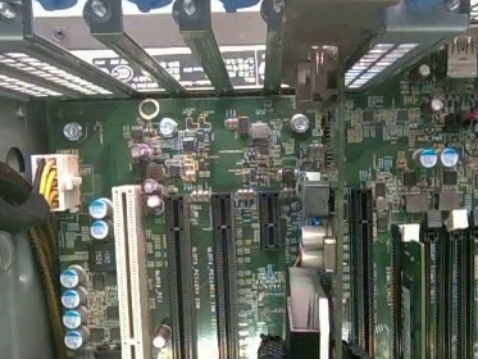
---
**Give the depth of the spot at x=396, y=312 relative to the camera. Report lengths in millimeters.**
222 millimetres.

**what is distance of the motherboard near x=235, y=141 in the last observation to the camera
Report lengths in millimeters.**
227 millimetres.

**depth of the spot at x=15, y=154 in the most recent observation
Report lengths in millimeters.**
217 millimetres.

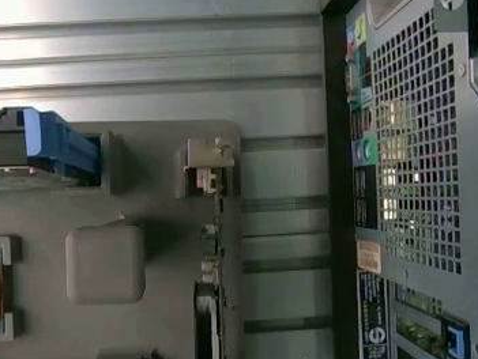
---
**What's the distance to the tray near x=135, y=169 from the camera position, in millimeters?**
340 millimetres.

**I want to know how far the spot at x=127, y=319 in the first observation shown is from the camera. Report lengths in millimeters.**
220 millimetres.

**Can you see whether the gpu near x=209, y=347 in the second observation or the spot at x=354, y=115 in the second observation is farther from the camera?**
The spot at x=354, y=115 in the second observation.

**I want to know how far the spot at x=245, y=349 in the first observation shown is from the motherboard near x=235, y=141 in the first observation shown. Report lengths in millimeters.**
95 millimetres.

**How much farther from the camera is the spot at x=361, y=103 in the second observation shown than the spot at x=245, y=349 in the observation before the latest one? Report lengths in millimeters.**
94 millimetres.

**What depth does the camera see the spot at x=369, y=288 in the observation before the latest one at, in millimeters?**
222 millimetres.

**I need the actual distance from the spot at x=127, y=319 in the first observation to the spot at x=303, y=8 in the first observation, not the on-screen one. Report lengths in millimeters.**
159 millimetres.

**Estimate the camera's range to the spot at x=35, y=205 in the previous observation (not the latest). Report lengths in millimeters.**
188 millimetres.

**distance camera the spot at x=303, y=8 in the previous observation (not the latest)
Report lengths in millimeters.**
112 millimetres.

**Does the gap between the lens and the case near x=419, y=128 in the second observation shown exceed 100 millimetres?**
Yes.

